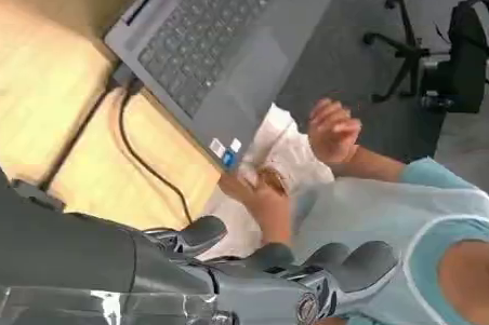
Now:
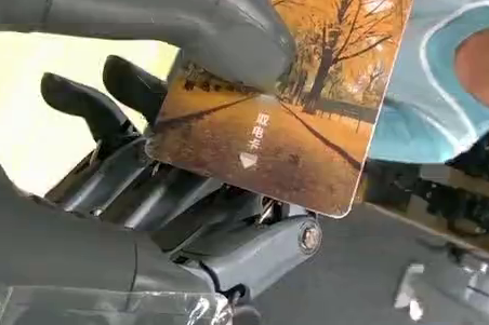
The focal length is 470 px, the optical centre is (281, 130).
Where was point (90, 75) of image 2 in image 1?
hidden
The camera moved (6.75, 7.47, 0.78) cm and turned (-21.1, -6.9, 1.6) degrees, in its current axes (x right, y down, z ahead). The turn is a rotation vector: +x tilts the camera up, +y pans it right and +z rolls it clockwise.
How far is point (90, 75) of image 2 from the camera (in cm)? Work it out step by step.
In image 1: hidden, so can't triangulate
Estimated depth ≈ 52.6 cm
